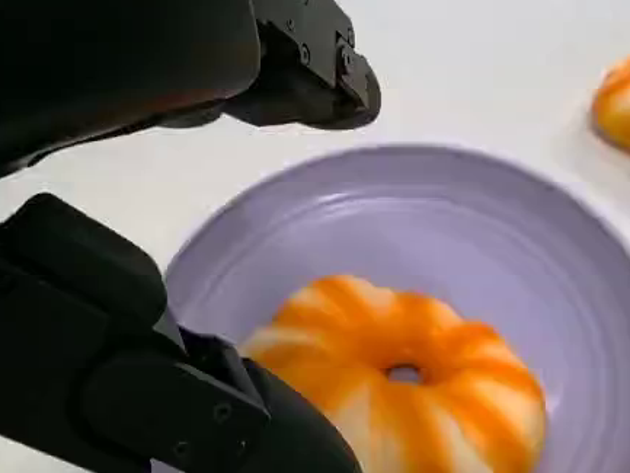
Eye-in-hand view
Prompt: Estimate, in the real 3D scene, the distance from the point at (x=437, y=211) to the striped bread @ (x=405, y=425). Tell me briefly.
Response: Best guess: 0.122 metres.

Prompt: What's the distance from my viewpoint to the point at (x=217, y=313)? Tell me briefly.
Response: About 0.263 metres from the camera.

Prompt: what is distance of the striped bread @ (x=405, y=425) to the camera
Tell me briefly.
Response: Approximately 0.177 metres.

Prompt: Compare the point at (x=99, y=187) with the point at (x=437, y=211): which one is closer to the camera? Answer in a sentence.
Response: The point at (x=437, y=211) is closest.

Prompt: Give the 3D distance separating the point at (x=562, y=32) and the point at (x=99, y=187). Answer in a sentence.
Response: They're about 0.293 metres apart.

